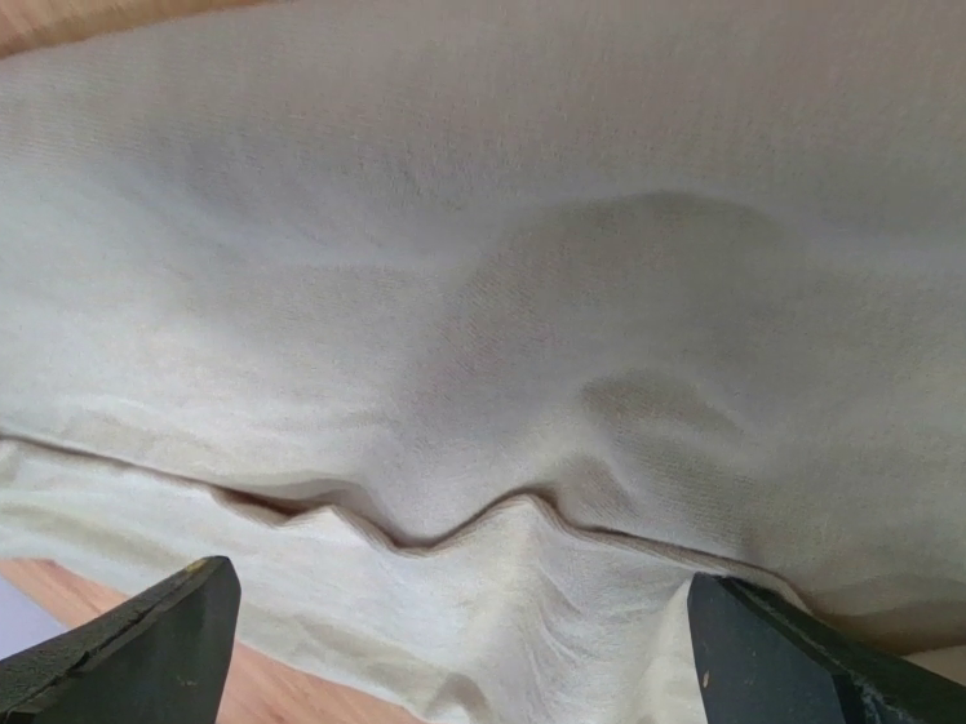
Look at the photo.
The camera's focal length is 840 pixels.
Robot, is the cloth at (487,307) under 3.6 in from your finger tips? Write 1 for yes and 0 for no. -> 1
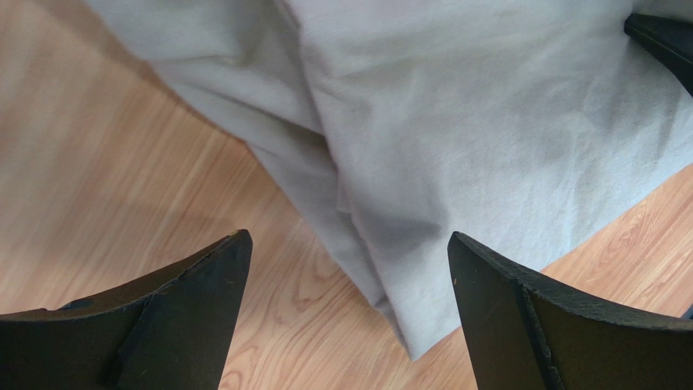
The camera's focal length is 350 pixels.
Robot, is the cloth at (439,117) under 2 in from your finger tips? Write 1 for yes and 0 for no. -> 0
